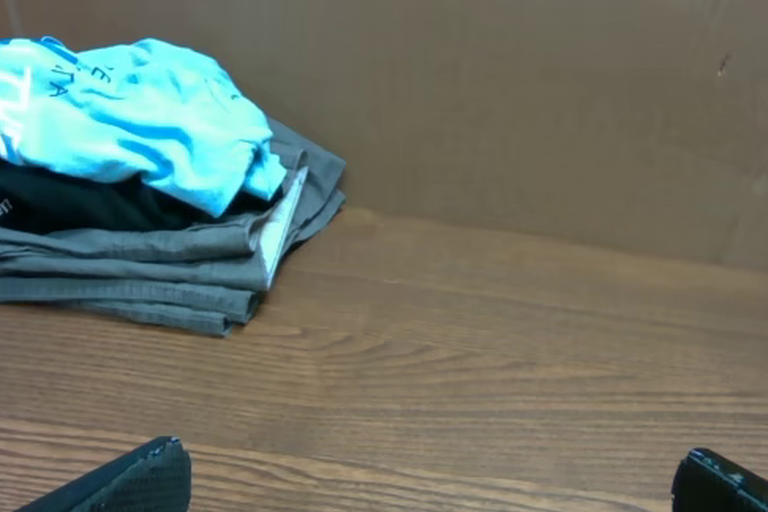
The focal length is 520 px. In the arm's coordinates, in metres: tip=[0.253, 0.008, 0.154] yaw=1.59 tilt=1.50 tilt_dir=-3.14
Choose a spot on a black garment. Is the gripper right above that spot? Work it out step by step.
Black garment: pixel (32, 199)
Going straight down, the gripper lands: below the picture
Offset right in the picture ~ -0.261 m
Offset up in the picture ~ 0.261 m
Picture right, in the arm's axes = (cos(yaw), sin(yaw)) = (cos(1.59), sin(1.59)) = (-0.019, 1.000)
Picture up, in the arm's axes = (-sin(yaw), cos(yaw)) = (-1.000, -0.019)
Move = offset right * picture right + offset up * picture up = -0.261 * (-0.019, 1.000) + 0.261 * (-1.000, -0.019) = (-0.256, -0.266) m
Target = tip + move = (0.253, 0.008) + (-0.256, -0.266) = (-0.003, -0.258) m
Length of the move = sqrt((-0.256)**2 + (-0.266)**2) = 0.369 m
Lined up (within 0.02 m)? 0.369 >= 0.02, so no
